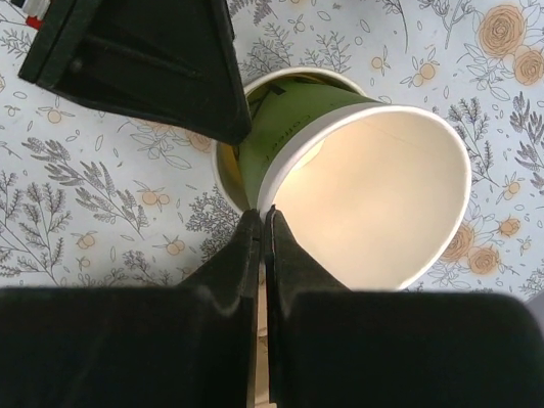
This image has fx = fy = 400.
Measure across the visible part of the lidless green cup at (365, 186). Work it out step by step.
Actual size ≈ 9.6 cm
Endpoints: (253, 126), (454, 234)
Size in the image = √((454 − 253)² + (234 − 126)²) = 228 px
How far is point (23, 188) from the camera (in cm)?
29.6
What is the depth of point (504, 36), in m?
0.312
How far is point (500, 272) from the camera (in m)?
0.380
